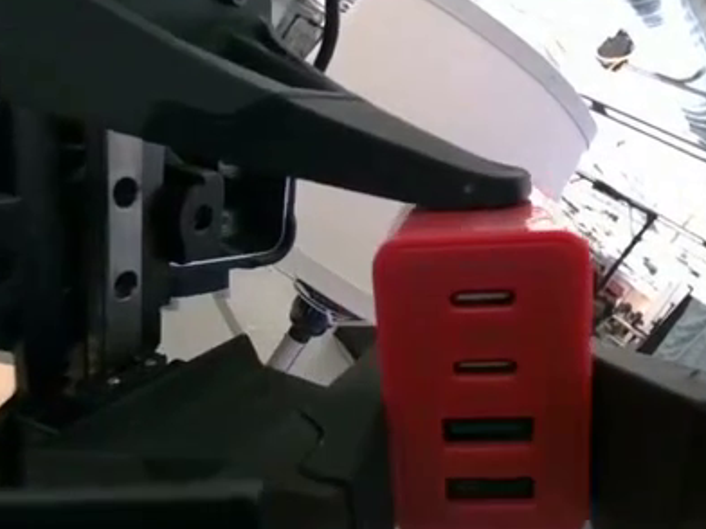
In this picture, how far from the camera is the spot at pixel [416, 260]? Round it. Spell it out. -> eight centimetres
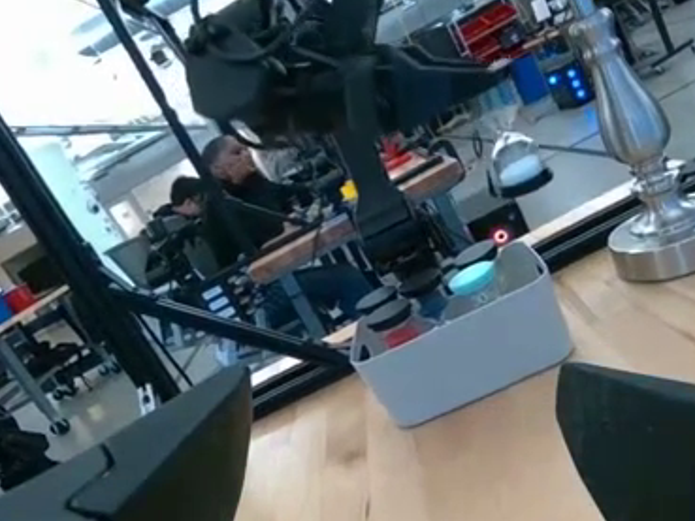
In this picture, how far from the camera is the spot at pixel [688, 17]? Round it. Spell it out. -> five hundred sixteen centimetres
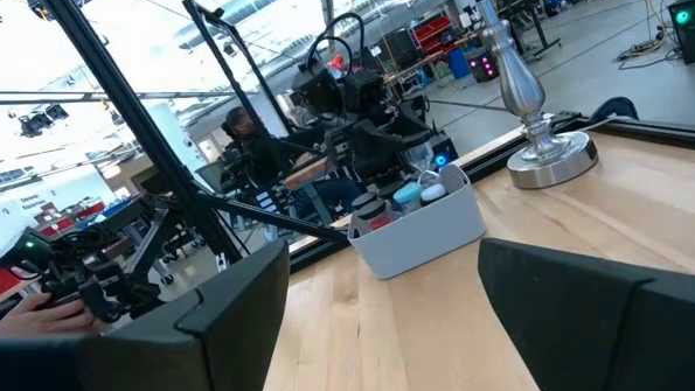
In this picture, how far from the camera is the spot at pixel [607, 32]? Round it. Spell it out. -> four hundred thirty-five centimetres
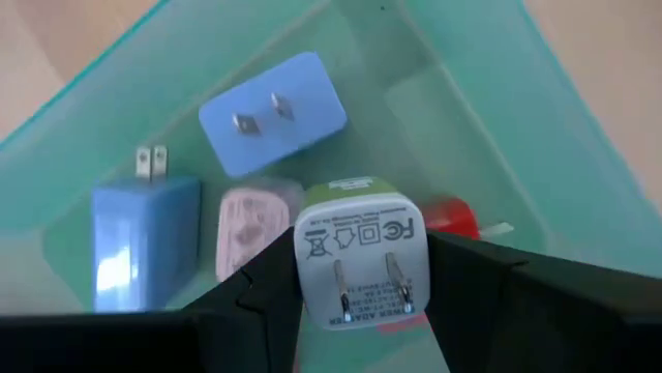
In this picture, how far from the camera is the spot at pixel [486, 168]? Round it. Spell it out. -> seventeen centimetres
